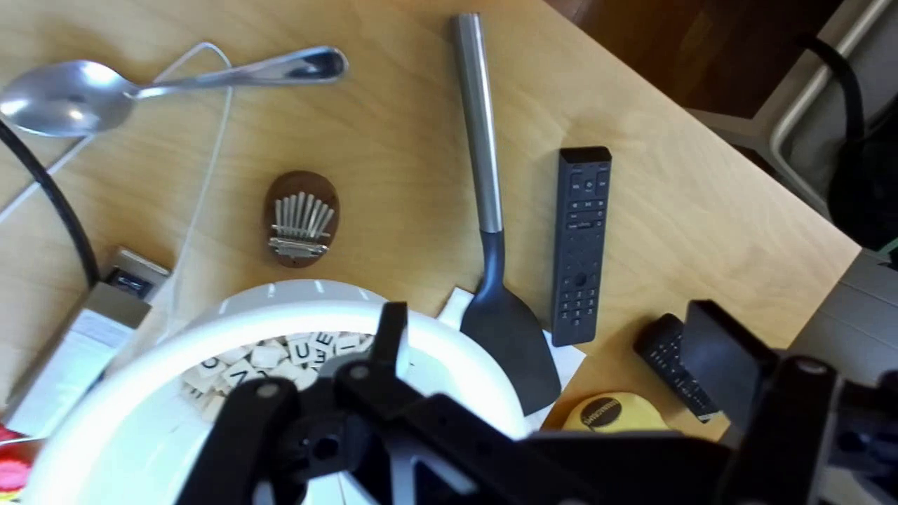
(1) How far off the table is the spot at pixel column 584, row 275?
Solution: Its height is 2.4 centimetres.
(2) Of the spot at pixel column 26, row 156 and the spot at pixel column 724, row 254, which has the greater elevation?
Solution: The spot at pixel column 26, row 156 is higher.
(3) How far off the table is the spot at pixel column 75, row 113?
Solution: Its height is 2.4 centimetres.
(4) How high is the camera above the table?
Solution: It's 38.6 centimetres up.
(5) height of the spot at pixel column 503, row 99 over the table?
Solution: Its height is 0.0 centimetres.
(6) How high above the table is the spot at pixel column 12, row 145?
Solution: Its height is 2.3 centimetres.
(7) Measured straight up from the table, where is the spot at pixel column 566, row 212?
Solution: Its height is 2.2 centimetres.
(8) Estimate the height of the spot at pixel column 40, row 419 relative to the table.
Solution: Its height is 4.7 centimetres.
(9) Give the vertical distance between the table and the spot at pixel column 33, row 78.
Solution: Its height is 2.3 centimetres.
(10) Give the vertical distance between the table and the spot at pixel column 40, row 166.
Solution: It's 1.9 centimetres up.
